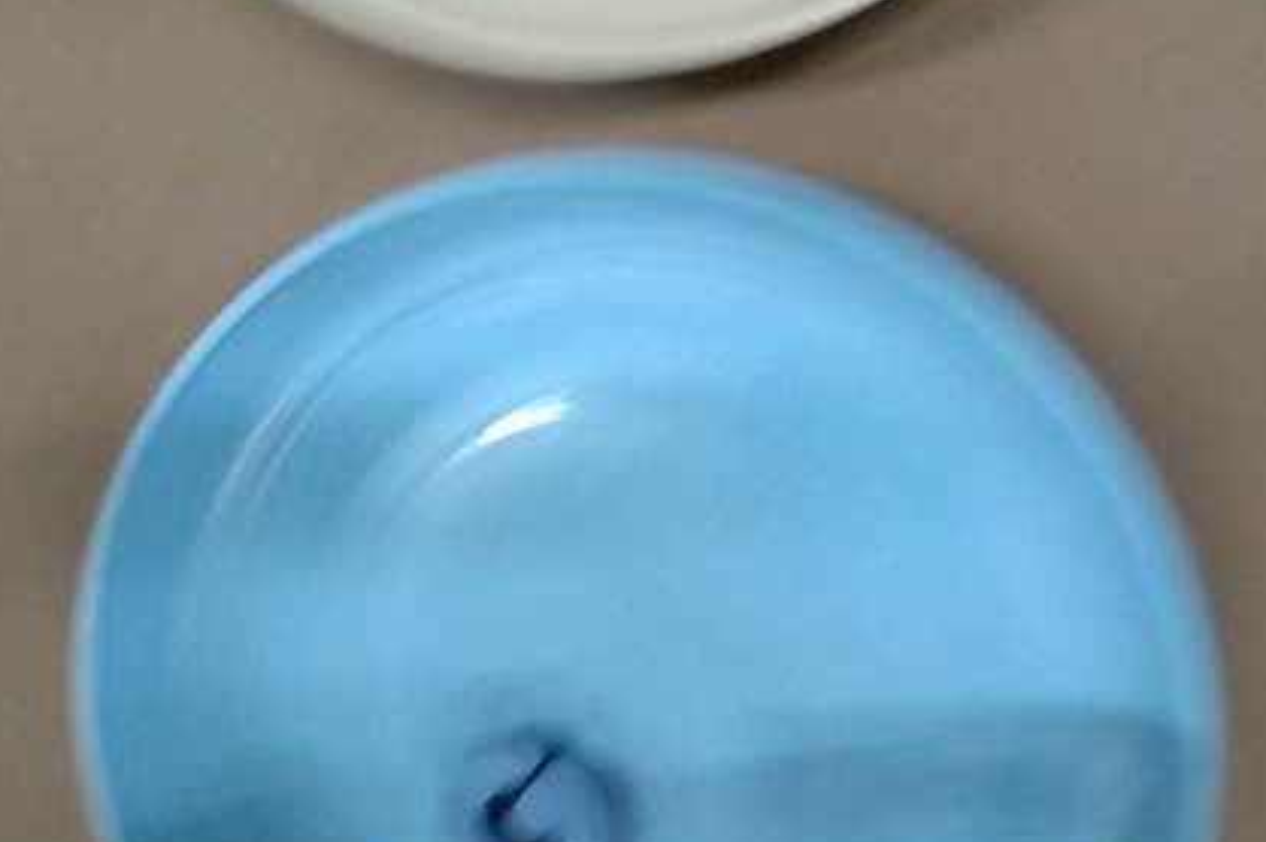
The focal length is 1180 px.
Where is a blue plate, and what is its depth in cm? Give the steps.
Location: (625, 555)
Opposite edges: (77, 663), (1212, 663)
Apparent size = 1212 - 77 = 1135 px
Physical size ≈ 20.3 cm
Distance from the camera = focal length * physical size / apparent size = 1180 * 20.3 / 1135 = 21.1 cm
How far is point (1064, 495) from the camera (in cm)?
19.8
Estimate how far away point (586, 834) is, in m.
0.221
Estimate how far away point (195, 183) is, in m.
0.223
